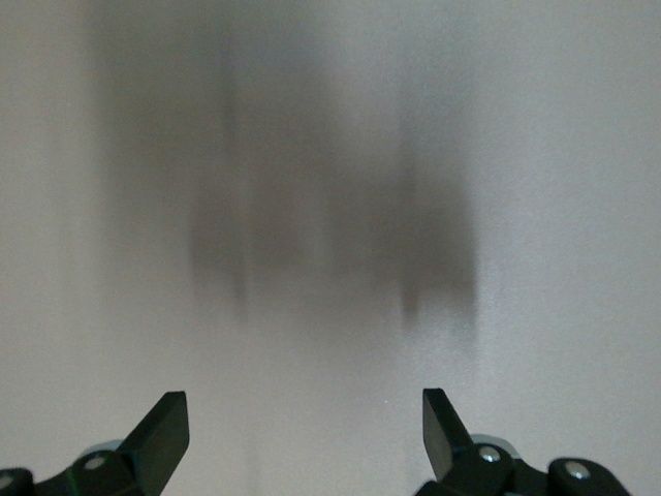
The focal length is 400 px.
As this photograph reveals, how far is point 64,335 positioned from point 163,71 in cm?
17.4

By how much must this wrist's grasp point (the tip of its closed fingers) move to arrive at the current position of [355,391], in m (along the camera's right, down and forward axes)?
(0.023, 0.019, 0.059)

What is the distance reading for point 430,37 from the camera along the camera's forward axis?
196mm

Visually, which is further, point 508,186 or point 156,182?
point 156,182

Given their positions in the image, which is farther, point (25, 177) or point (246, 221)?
point (25, 177)

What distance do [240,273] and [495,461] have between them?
162 millimetres

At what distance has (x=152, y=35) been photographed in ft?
0.722

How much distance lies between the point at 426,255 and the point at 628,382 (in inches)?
4.64

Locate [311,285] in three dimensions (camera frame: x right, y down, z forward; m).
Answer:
(-0.012, 0.020, 0.220)

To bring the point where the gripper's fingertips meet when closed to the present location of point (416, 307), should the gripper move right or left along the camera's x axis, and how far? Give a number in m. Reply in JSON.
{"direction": "right", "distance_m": 0.055}

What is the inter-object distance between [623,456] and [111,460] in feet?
0.766

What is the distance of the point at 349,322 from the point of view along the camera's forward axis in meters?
0.219

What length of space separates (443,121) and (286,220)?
9.6 cm

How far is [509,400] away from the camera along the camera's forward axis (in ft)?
0.683

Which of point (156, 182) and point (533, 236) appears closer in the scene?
point (533, 236)

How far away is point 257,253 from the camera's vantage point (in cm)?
22.4

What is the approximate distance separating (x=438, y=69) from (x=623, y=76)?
0.084 metres

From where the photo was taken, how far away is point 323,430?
228mm

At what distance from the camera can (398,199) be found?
8.18 inches

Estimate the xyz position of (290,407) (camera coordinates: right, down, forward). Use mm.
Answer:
(-24, 91, 230)

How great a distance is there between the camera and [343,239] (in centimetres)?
21.5

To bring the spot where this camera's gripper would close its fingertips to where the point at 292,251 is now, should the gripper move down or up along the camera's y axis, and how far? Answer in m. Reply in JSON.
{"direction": "up", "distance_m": 0.059}

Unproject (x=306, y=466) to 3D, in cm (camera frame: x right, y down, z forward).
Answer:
(-1.6, 12.7, 23.3)

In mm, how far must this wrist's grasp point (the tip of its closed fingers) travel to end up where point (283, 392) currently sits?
72

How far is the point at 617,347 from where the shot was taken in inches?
7.74
